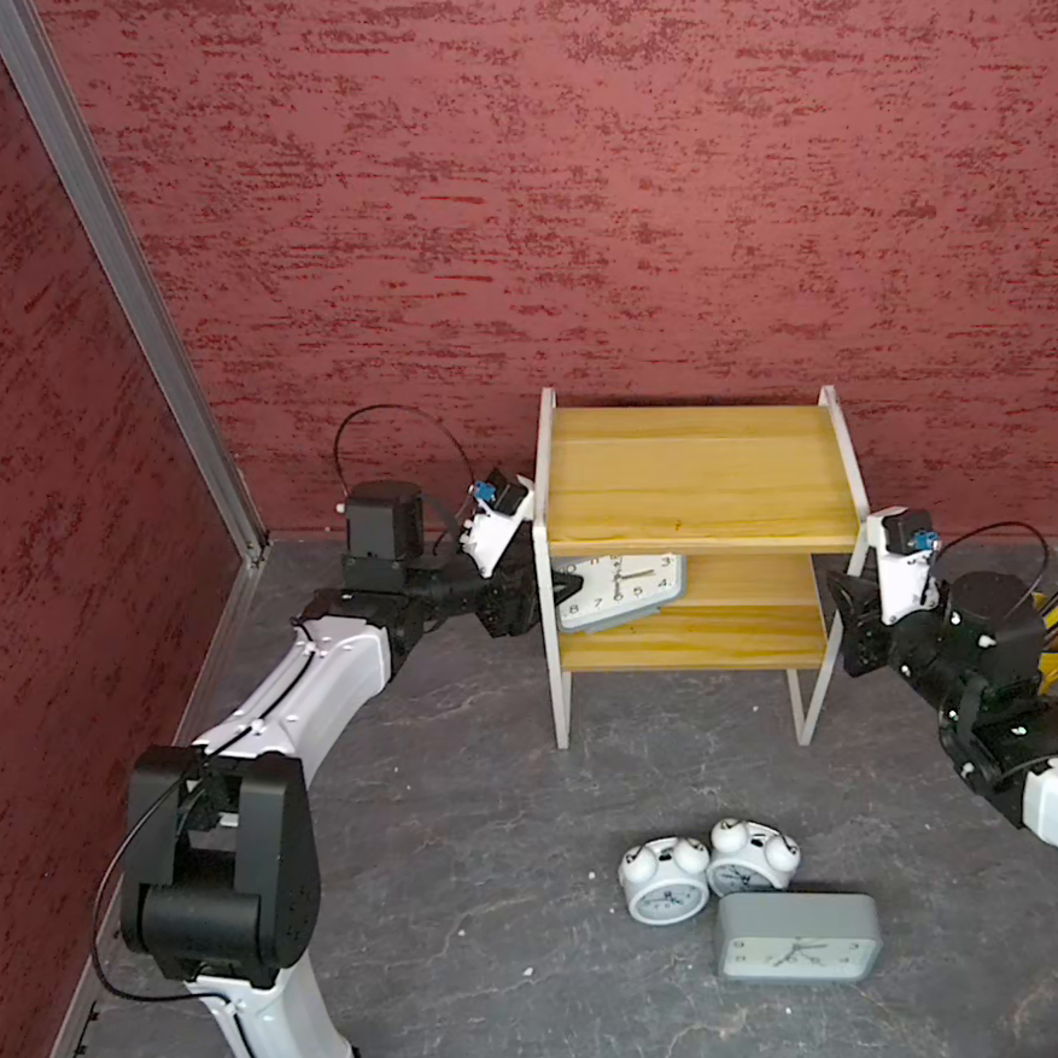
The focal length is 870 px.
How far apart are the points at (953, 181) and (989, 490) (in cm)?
45.2
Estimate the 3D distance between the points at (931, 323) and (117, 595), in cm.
96.3
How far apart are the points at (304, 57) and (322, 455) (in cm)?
48.9
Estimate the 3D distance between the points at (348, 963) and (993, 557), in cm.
96.7
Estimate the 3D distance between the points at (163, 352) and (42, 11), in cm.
33.2
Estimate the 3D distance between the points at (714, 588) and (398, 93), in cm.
56.7
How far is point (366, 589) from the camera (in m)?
0.73
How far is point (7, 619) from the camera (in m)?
0.78
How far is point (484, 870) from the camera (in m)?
0.93
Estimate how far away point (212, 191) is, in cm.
89.6
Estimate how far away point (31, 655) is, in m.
0.82
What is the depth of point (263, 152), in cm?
86.2
